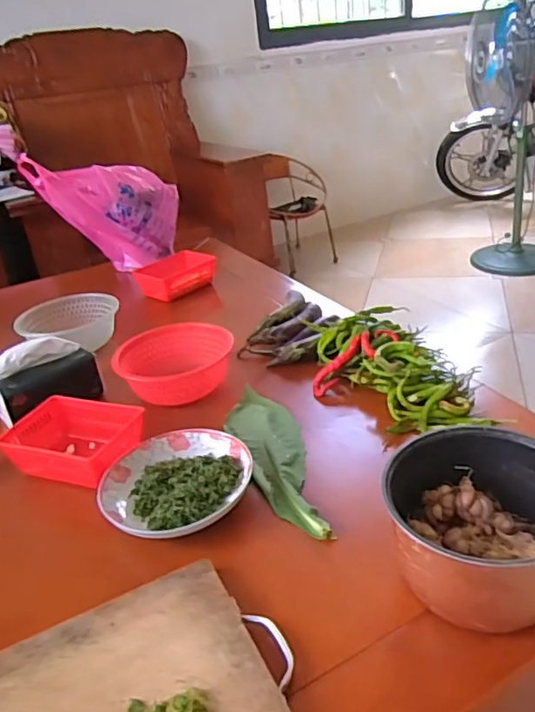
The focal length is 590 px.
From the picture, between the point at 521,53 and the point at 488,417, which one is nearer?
the point at 488,417

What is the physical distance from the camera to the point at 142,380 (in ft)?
2.857

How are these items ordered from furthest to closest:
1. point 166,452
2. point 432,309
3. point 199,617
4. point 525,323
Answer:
1. point 432,309
2. point 525,323
3. point 166,452
4. point 199,617

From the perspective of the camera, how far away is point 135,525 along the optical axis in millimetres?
656

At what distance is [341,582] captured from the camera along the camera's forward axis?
58.5 centimetres

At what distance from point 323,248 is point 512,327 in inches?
40.93

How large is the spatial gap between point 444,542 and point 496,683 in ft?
0.387

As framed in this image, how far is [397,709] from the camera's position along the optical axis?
466 millimetres

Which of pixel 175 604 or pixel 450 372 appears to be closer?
pixel 175 604

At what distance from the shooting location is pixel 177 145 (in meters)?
2.680

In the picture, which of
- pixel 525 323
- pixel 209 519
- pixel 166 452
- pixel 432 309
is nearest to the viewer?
pixel 209 519

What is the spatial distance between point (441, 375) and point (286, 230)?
196.3cm

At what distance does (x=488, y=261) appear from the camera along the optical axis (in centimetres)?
253.4

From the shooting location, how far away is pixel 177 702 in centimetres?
45.8

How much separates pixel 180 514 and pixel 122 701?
195mm

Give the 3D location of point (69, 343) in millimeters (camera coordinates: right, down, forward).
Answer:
(-303, -19, 925)

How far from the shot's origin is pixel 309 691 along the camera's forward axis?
48.1 centimetres

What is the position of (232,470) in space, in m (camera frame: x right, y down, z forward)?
(-0.041, 0.133, 0.697)

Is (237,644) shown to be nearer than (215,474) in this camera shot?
Yes

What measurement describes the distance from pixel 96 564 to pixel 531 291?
222.8 cm

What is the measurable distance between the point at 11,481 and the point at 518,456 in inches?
24.44

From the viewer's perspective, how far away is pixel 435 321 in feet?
8.373
